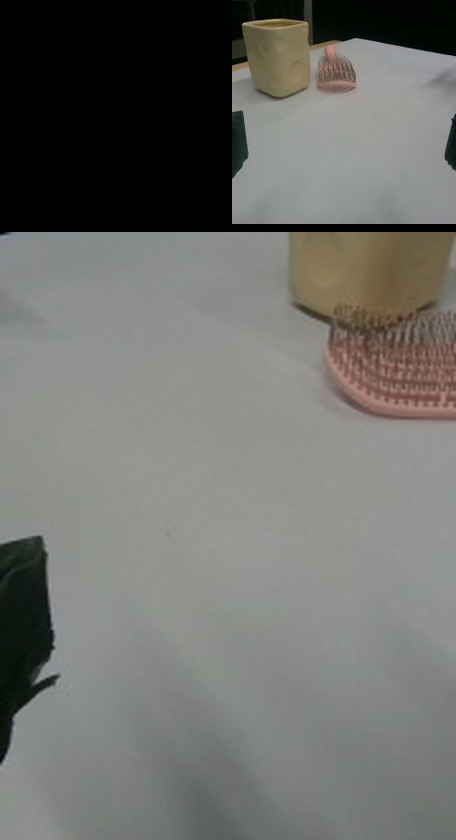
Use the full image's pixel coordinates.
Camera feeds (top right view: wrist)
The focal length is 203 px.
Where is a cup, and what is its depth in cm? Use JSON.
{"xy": [278, 56], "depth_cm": 29.2}
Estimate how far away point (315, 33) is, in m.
1.60
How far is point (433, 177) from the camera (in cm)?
20.0
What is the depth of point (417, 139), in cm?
25.0
